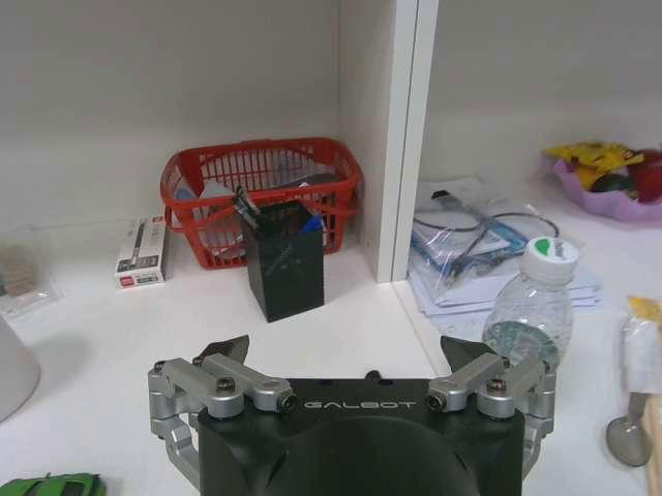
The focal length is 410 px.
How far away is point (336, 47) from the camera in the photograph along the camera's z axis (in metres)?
0.572

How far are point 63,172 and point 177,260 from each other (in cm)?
22.7

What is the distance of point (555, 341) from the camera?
0.284 meters

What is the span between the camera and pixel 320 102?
609 millimetres

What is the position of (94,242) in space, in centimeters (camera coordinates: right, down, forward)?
(-34.8, -1.2, 60.3)

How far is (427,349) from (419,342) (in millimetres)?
12

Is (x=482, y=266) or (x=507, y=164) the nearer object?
(x=482, y=266)

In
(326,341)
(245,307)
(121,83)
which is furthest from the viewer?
(121,83)

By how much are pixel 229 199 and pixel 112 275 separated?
21.1cm

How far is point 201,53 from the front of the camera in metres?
0.541

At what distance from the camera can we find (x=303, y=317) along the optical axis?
0.468 metres

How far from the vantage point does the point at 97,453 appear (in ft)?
1.107

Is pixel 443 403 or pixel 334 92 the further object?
pixel 334 92

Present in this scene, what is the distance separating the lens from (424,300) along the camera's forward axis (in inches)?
18.74

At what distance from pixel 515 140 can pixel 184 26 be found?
1.831ft

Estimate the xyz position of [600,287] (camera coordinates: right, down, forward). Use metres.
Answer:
(0.342, 0.047, 0.499)

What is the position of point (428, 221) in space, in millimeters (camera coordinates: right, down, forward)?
(134, -38, 527)

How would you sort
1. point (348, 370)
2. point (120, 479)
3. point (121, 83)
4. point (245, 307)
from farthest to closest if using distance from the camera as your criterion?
point (121, 83) → point (245, 307) → point (348, 370) → point (120, 479)

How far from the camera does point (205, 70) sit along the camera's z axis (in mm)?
554

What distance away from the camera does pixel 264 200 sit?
1.548 ft

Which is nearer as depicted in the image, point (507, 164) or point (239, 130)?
point (239, 130)

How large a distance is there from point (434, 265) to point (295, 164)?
0.892 feet

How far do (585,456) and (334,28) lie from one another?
56.8cm
